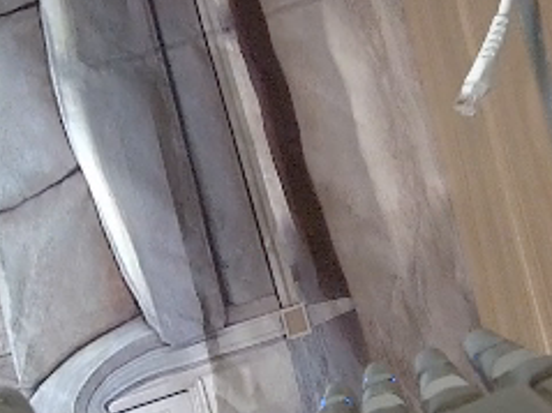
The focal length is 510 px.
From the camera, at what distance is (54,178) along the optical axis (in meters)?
0.586

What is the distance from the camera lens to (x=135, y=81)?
581mm

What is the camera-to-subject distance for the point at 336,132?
1.822 feet

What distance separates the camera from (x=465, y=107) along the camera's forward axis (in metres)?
0.263

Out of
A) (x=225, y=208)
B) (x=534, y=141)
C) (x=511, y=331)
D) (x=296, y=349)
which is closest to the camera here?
(x=534, y=141)

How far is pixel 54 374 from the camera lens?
542 mm

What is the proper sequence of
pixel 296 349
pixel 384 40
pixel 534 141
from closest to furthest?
pixel 534 141 < pixel 296 349 < pixel 384 40

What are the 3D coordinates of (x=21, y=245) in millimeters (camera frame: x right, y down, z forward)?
(-289, 44, 589)

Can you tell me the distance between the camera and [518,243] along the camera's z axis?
35.3 centimetres

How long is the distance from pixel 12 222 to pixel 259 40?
1.107ft

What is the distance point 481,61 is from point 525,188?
0.097 metres

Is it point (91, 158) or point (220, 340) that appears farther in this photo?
point (91, 158)

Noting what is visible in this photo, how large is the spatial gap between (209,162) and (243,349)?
0.595 ft

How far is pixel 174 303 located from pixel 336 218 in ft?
0.597

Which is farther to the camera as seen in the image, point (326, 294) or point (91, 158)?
point (91, 158)

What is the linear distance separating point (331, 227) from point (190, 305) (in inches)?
6.28

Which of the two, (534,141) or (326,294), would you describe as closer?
(534,141)

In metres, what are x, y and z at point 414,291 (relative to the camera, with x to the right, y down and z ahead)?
(0.138, 0.080, 0.505)

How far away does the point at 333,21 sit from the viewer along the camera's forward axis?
588mm

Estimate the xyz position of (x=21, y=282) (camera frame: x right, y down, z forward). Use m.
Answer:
(-0.287, 0.082, 0.579)

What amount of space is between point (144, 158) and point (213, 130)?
3.01 inches

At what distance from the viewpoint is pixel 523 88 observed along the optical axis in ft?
0.984

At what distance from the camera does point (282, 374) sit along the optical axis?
479 millimetres
